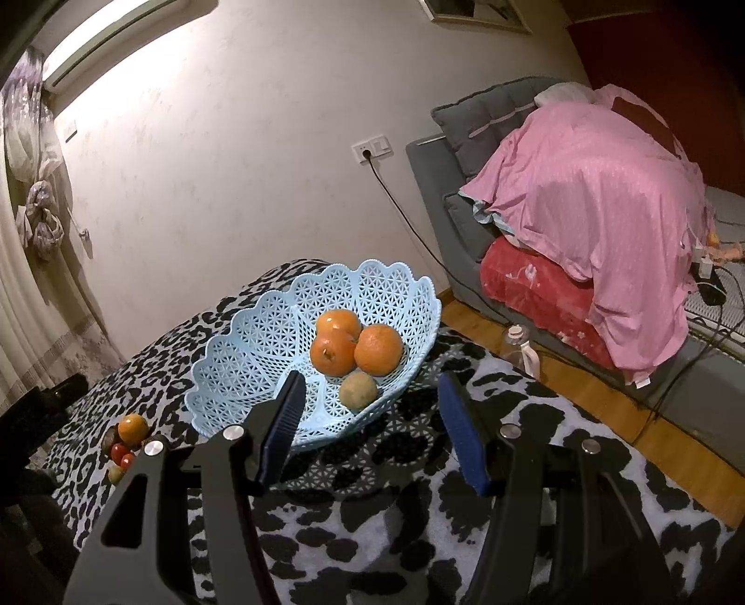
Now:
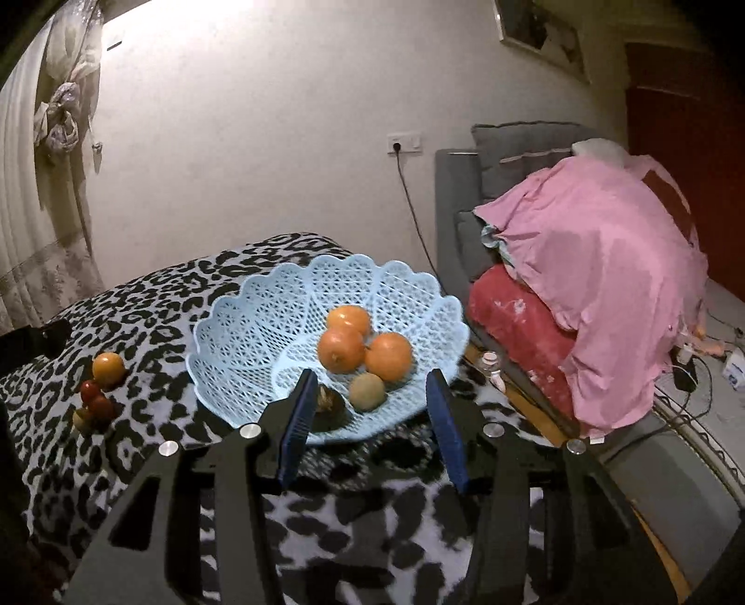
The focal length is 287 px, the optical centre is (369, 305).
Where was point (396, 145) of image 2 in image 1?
[366, 153]
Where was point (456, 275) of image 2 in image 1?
[462, 260]
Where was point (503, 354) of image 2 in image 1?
[529, 324]
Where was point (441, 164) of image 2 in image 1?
[414, 158]
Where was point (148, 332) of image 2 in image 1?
[164, 389]
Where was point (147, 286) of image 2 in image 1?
[159, 350]
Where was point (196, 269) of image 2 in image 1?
[200, 322]
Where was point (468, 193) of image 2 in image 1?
[449, 177]
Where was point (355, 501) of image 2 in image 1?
[360, 506]
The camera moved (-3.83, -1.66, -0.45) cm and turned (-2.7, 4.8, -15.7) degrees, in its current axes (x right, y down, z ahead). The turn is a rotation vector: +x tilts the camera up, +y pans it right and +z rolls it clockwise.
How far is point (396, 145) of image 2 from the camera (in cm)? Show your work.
Match in image 1: (366, 153)
Lens distortion: too large to triangulate
Estimated depth ~ 115.6 cm
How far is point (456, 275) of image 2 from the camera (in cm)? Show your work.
Match in image 1: (462, 260)
Lens distortion: small
Corrected for the turn = (462, 260) rotated by (2.7, -4.8, 15.7) degrees = (447, 271)
Disparity in x = 447 - 456 = -9 px, too small to triangulate
Estimated depth ~ 134.8 cm
